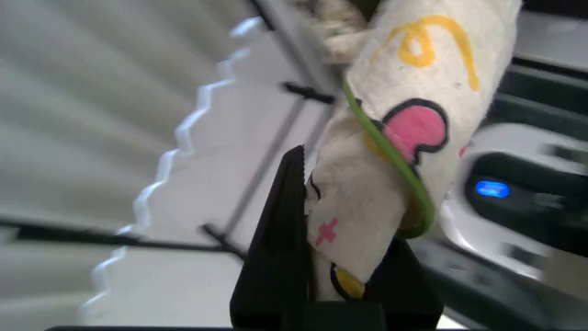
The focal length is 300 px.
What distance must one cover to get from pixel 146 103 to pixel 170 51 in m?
0.248

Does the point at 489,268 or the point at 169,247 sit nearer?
the point at 489,268

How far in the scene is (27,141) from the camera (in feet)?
3.265

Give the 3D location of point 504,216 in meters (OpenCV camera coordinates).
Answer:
(0.201, 0.046, 0.281)

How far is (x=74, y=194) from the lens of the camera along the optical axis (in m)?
1.183

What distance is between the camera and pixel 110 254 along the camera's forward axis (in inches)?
55.24

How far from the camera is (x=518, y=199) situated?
11.08 inches

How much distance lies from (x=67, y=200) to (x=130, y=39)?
680 millimetres

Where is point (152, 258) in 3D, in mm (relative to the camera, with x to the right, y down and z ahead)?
(-641, 417, 1356)

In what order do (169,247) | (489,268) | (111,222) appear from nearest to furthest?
1. (489,268)
2. (169,247)
3. (111,222)

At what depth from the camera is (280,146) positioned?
1272 millimetres

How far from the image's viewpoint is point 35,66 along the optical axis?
0.941 m

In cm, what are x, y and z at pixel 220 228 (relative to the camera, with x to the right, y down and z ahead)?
(-31.2, 26.0, 127.4)

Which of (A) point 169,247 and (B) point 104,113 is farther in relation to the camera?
(B) point 104,113

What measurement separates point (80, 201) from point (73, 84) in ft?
1.565

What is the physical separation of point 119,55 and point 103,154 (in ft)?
1.329

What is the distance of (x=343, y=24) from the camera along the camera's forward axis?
0.748 meters

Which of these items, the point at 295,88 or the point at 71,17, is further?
the point at 295,88

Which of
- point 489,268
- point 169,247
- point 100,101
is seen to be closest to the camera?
point 489,268

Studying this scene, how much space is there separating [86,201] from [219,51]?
901 mm

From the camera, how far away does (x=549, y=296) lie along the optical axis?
0.257 m

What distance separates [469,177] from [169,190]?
1.390 meters

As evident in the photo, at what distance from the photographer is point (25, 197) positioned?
104.6 cm
